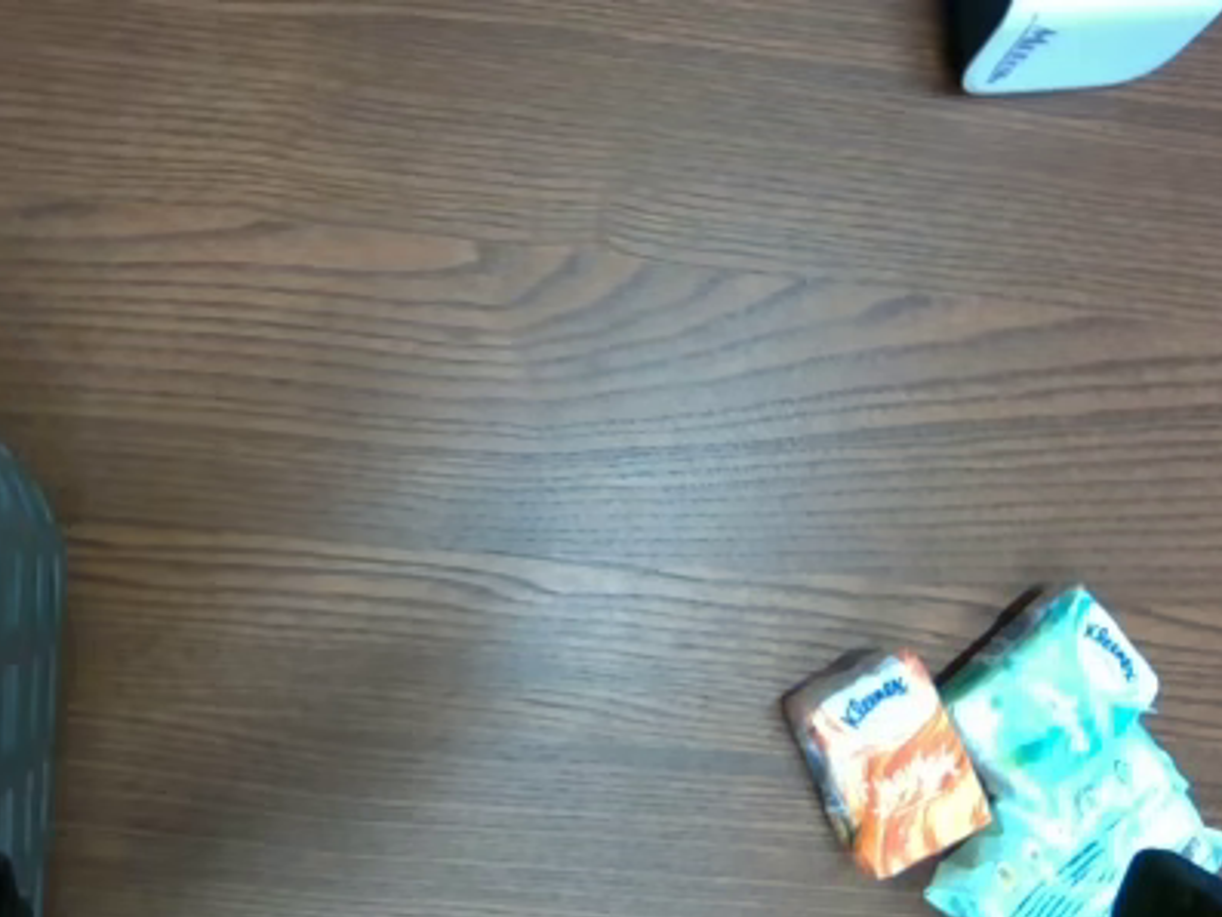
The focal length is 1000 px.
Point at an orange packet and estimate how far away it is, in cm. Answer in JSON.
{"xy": [869, 721], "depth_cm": 37.6}
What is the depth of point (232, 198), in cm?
38.7
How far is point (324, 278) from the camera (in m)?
0.390
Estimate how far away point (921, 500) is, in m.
0.410
